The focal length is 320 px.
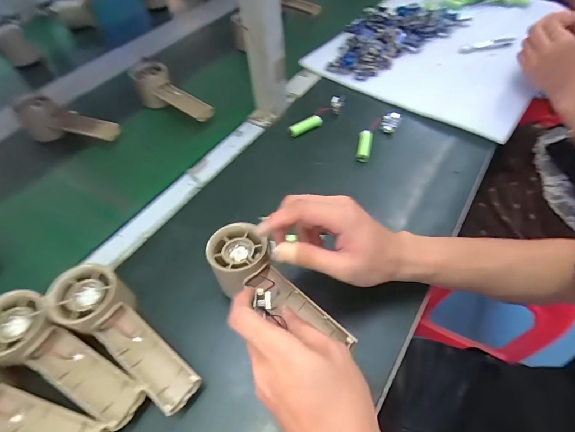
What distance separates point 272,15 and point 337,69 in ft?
0.619

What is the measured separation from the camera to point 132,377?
0.271 metres

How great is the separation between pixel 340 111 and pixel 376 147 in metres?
0.084

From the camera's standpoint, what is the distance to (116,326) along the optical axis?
0.291 m

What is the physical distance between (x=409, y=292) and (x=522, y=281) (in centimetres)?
11.0

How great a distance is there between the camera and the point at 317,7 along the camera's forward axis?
27.41 inches

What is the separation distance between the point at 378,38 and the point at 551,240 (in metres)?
0.434

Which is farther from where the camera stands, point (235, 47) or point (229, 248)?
point (235, 47)

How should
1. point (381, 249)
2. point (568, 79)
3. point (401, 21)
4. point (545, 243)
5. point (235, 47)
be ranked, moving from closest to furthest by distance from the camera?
point (381, 249), point (545, 243), point (568, 79), point (401, 21), point (235, 47)

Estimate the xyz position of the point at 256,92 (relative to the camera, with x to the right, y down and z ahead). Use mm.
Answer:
(-47, -187, 485)

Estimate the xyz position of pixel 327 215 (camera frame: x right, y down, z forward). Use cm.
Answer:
(3.2, 0.0, 26.0)

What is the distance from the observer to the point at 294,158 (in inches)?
18.42

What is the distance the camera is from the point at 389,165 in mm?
497

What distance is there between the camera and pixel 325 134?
0.497 m

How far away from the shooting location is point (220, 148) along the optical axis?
0.475m

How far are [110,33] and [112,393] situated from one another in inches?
33.01

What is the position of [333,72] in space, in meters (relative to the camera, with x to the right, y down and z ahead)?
(0.081, -0.256, 0.569)

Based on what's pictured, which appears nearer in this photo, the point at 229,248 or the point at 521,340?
the point at 229,248

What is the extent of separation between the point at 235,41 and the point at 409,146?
419 mm

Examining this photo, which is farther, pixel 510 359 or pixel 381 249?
pixel 510 359

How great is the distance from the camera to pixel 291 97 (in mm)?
535

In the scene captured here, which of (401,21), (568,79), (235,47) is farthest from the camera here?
(235,47)

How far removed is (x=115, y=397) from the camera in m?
0.268
